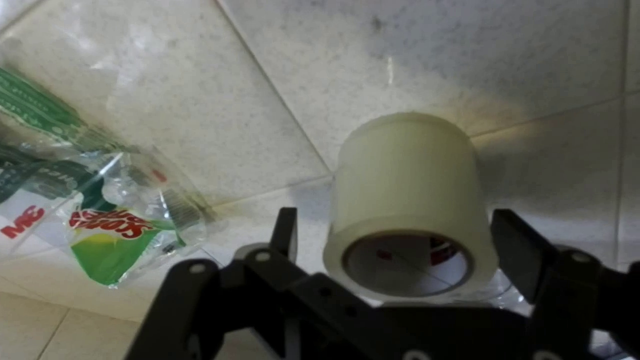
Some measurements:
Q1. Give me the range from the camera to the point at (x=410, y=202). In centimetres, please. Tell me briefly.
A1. Looks like 11.6 cm.

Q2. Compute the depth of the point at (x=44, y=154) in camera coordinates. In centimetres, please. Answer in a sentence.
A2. The camera is 17.7 cm from the point at (x=44, y=154).

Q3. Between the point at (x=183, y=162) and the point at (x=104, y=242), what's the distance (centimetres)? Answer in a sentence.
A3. I get 6.5 cm.

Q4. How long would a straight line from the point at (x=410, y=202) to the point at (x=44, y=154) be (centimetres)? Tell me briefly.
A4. About 17.4 cm apart.

